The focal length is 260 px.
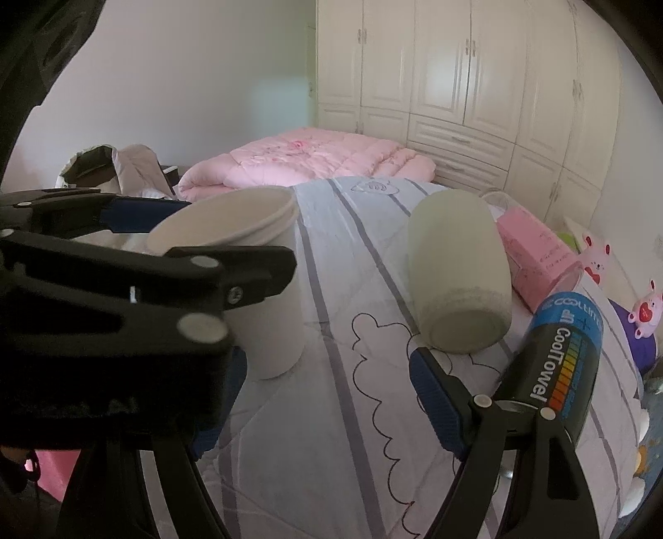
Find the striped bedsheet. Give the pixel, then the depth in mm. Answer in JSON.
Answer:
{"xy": [344, 290], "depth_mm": 192}

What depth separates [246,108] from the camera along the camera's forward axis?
2.136 meters

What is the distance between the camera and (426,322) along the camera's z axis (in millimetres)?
141

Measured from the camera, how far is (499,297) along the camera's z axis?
114 mm

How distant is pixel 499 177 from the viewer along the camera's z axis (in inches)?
53.58

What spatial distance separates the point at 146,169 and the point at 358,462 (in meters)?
0.911

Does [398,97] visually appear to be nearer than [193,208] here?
No

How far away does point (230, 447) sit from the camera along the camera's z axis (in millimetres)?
106

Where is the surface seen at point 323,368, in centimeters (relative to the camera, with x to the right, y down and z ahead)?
(-0.2, 4.9, 14.4)

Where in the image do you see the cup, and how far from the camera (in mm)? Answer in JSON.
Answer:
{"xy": [275, 335], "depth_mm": 115}

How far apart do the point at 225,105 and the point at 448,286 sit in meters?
2.751

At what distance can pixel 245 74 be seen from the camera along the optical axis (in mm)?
1885

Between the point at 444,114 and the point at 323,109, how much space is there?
3.158 feet

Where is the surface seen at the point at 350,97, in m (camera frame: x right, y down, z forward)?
(0.187, -1.436, 1.578)

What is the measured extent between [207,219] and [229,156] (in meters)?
1.147

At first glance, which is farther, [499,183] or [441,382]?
[499,183]

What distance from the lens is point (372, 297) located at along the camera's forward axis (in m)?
0.186

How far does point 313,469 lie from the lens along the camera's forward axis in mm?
101

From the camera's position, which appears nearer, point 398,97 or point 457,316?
point 457,316
